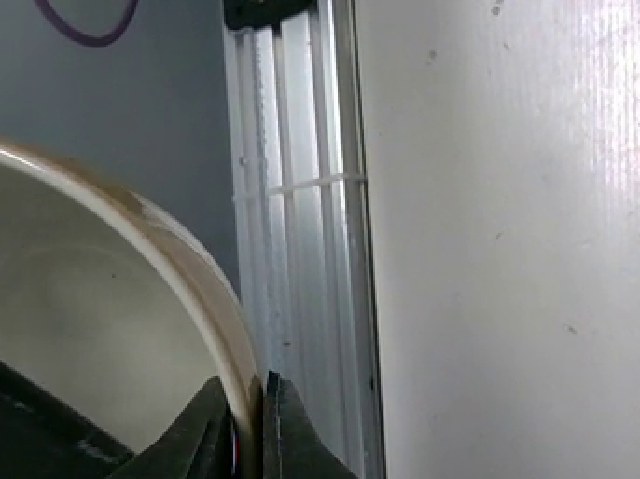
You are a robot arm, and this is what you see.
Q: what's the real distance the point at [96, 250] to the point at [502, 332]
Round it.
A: approximately 10 inches
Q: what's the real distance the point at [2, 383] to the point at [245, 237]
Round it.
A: approximately 14 inches
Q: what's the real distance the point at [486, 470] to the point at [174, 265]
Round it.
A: approximately 12 inches
